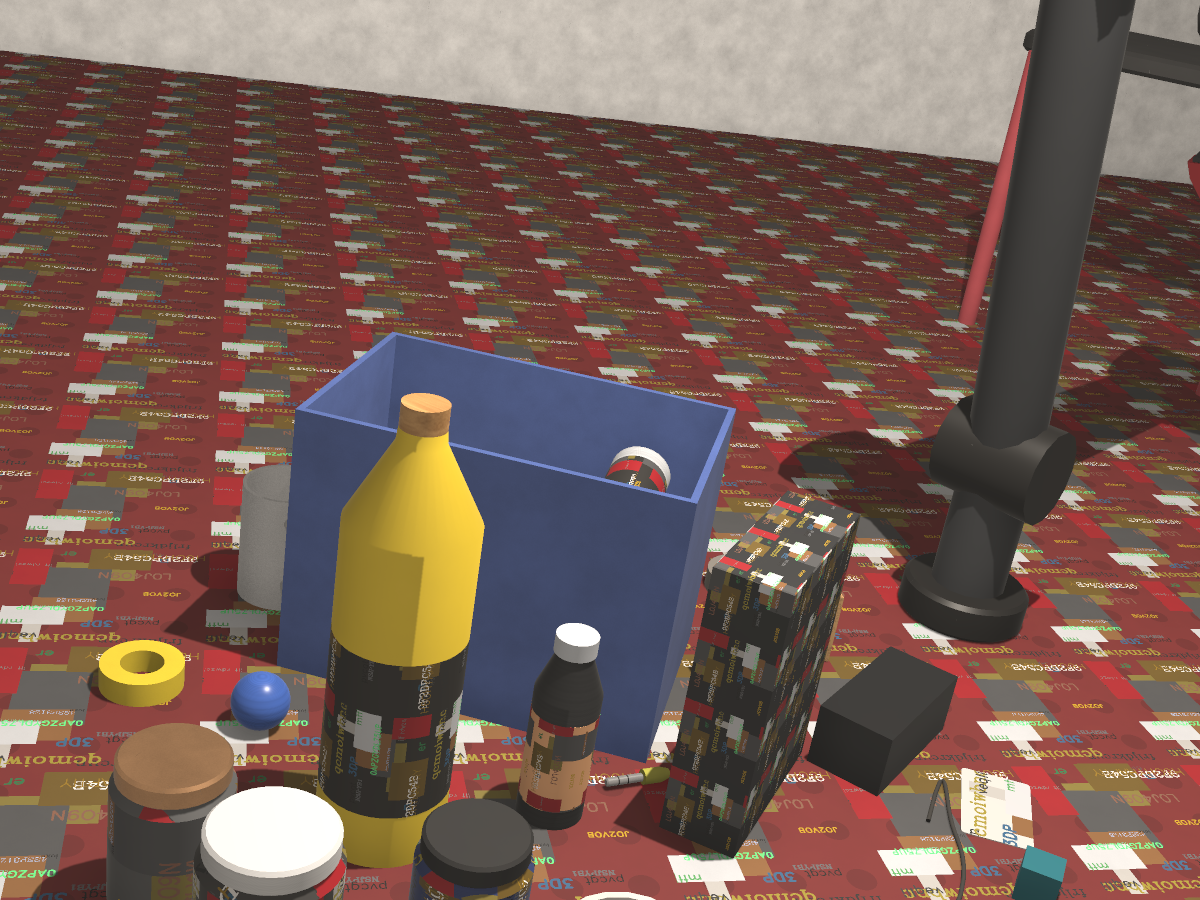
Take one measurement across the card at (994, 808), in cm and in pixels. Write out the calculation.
Actual size ≈ 5.4 cm
Endpoints: (961, 799), (1031, 818)
Size in pixels = √((1031 - 961)² + (818 - 799)²) = 73 px
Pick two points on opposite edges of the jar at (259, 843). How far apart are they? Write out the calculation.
Actual size ≈ 7.0 cm
Endpoints: (200, 843), (342, 843)
Size in pixels = 342 - 200 = 142 px
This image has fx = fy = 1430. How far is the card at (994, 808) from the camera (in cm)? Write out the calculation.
Distance = focal length × actual size / size in pixels = 1430 × 5.4 / 73 = 105.8 cm
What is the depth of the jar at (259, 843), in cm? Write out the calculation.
Distance = focal length × actual size / size in pixels = 1430 × 7.0 / 142 = 70.5 cm
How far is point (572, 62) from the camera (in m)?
3.417
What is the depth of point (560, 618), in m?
1.052
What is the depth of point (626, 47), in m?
3.430
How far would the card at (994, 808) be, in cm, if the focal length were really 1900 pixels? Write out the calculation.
Distance = focal length × actual size / size in pixels = 1900 × 5.4 / 73 = 140.5 cm
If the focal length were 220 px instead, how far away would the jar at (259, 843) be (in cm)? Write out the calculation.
Distance = focal length × actual size / size in pixels = 220 × 7.0 / 142 = 10.8 cm
